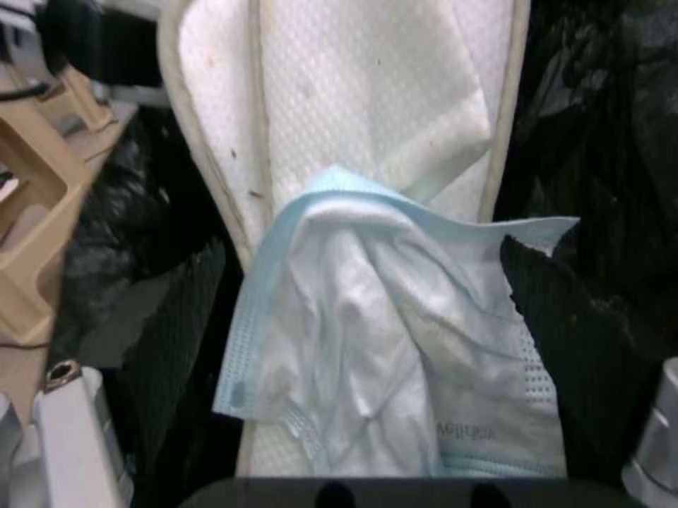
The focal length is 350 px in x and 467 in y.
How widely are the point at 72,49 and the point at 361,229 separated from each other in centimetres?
15.9

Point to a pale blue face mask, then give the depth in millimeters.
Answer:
(382, 339), 127 millimeters

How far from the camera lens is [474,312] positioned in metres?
0.133

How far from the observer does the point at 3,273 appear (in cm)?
82.7

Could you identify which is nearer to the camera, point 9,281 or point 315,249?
point 315,249

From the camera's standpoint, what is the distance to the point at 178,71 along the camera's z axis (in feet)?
0.530

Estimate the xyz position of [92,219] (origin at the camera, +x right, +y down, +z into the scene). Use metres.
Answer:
(-0.137, -0.014, 0.189)

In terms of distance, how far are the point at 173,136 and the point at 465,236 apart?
172mm

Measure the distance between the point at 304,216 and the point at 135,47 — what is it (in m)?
0.123

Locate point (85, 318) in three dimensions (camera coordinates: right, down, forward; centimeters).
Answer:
(-13.6, 2.6, 18.2)

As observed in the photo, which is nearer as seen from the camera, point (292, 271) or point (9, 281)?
point (292, 271)

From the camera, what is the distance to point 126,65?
6.91 inches

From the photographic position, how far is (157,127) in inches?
8.08

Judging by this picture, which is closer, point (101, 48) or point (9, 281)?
point (101, 48)

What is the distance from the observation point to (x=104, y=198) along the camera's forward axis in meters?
0.191

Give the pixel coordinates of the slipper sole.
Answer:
(367,106)

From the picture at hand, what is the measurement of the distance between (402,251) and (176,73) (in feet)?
0.404

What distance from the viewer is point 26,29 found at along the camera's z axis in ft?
0.512

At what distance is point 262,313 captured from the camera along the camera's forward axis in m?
0.143
